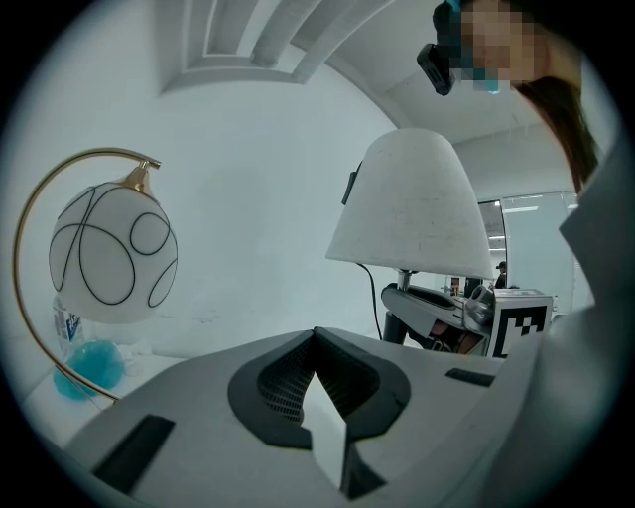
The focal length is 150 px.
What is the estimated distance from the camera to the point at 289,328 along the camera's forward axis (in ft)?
1.476

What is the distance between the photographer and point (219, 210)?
13.89 inches

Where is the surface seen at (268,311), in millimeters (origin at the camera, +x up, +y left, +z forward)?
(-169, 144, 418)

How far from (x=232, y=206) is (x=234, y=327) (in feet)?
1.106

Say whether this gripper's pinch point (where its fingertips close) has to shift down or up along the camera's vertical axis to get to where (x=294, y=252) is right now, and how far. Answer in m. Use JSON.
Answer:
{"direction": "up", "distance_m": 0.060}

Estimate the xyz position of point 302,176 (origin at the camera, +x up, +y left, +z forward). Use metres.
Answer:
(0.280, 0.052, 0.496)

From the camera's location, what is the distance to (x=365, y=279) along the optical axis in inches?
26.24

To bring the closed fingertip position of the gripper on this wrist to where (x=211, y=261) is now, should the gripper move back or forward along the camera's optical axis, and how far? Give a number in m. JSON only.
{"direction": "forward", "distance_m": 0.231}

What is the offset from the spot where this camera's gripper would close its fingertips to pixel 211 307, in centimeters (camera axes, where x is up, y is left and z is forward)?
(-8.5, 28.3, 22.5)

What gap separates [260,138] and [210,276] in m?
0.458

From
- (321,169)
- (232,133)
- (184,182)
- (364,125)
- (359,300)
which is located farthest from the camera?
(364,125)

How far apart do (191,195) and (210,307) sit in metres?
0.297

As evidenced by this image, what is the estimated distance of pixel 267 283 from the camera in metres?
0.421

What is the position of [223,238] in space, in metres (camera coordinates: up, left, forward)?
(0.042, 0.247, 0.359)

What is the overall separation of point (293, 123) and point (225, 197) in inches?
16.22

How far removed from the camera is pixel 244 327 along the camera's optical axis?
14.86 inches

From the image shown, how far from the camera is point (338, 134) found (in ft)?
2.009

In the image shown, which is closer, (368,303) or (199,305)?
(199,305)

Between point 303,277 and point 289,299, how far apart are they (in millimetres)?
84

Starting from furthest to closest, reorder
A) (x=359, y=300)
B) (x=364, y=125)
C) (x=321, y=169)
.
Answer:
(x=364, y=125) > (x=359, y=300) > (x=321, y=169)

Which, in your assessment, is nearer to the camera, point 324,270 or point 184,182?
point 184,182

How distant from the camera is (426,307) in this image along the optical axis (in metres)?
0.141

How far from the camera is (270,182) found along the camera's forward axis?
17.00 inches

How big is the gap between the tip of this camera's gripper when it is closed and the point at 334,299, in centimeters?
47.0

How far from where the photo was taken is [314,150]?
52.8 cm

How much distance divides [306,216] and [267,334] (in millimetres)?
401

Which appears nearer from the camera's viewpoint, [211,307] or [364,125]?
[211,307]
